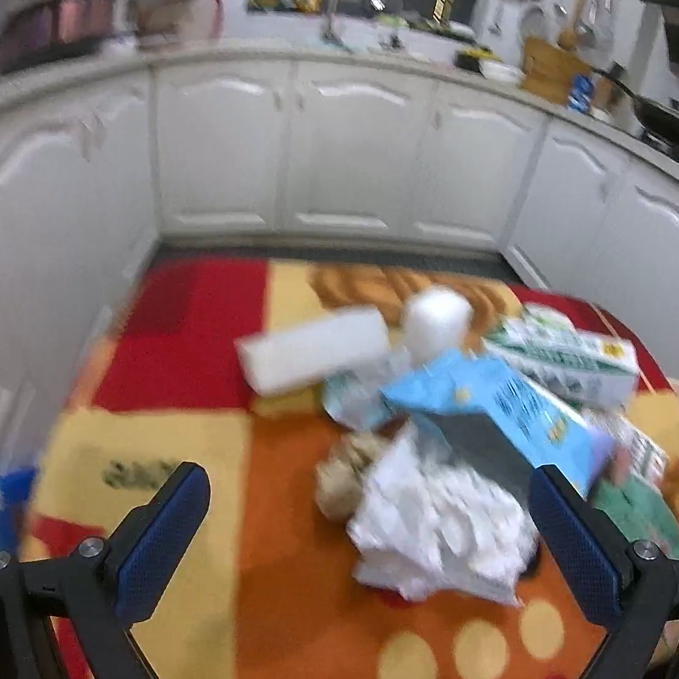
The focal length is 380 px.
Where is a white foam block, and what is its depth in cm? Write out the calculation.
Location: (279, 361)
Endpoints: (307, 323), (323, 378)
Size in pixels = √((323 − 307)² + (378 − 323)²) = 57 px
True size ≈ 3.4 cm
Depth = focal length × true size / size in pixels = 380 × 3.4 / 57 = 22.7 cm
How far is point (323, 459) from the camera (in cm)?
22.5
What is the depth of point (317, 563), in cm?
18.1
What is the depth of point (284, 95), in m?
0.952
